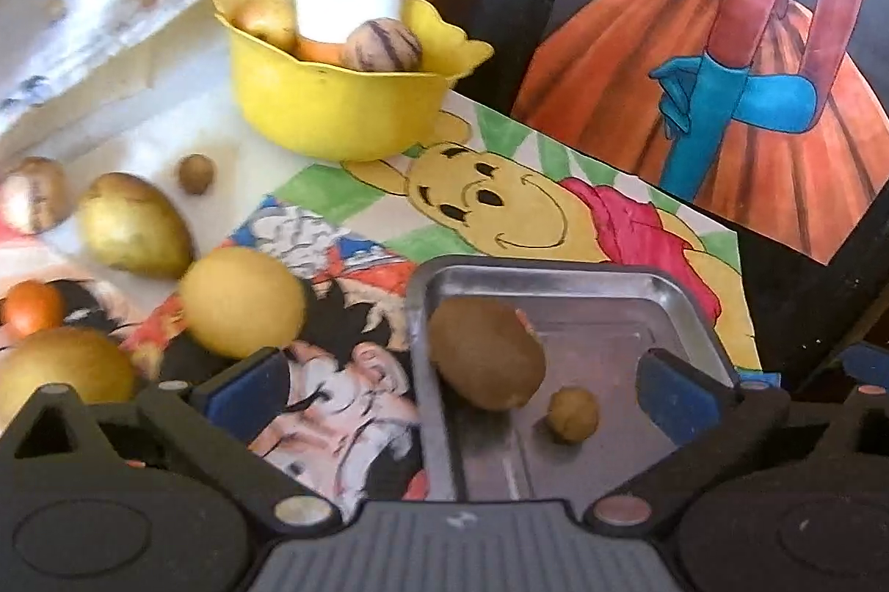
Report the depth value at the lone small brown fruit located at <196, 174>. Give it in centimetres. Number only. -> 32.9
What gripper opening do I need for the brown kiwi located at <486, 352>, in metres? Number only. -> 0.067
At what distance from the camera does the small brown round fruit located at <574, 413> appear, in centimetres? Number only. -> 26.1
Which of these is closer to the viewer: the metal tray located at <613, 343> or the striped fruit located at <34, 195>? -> striped fruit
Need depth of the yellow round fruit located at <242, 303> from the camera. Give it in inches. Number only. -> 9.1
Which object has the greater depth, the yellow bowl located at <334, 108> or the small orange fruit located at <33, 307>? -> yellow bowl
